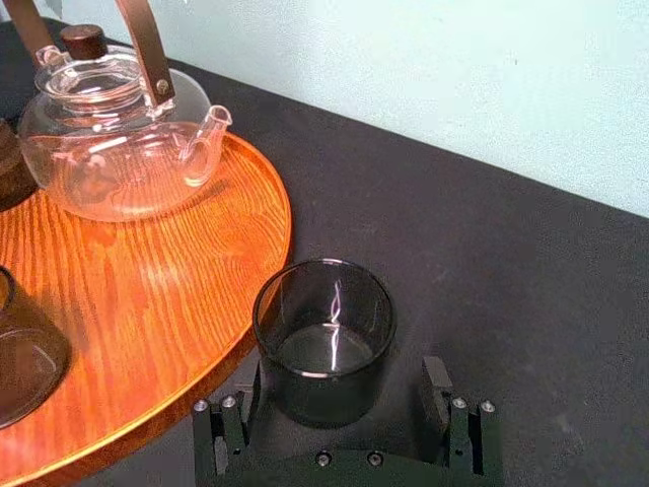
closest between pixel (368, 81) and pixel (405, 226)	pixel (405, 226)
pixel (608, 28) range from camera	0.26 metres
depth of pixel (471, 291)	0.26 metres
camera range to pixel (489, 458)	0.14 metres
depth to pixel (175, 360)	0.23 metres
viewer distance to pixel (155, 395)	0.21 metres
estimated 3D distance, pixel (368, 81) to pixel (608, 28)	0.20 metres
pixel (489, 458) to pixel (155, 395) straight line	0.17 metres
